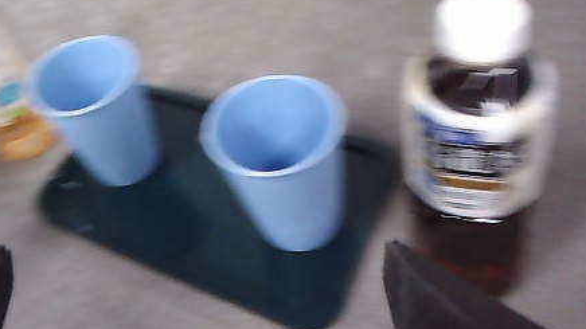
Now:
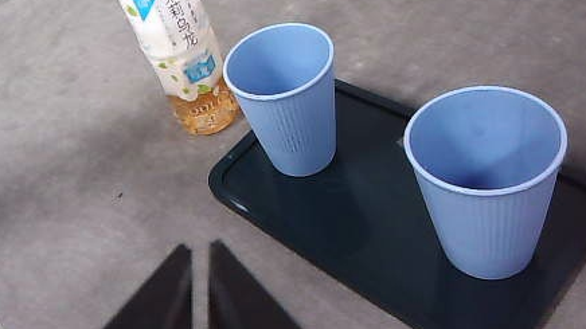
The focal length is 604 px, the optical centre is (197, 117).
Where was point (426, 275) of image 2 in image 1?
[251, 257]
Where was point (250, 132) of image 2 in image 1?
[70, 149]
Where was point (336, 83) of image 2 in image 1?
[149, 90]
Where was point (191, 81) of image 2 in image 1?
[0, 106]
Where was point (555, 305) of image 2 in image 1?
[359, 261]
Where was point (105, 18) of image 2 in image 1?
out of view
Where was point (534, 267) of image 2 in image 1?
[338, 231]
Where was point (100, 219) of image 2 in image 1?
out of view
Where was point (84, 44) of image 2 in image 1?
out of view
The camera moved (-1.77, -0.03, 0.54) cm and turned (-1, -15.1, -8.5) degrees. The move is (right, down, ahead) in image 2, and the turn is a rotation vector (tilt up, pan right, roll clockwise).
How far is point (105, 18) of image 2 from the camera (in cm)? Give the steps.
In image 1: out of view, so can't triangulate
Depth by eye: about 76.9 cm
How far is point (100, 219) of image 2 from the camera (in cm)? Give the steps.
In image 1: out of view, so can't triangulate
Depth by eye: about 53.7 cm
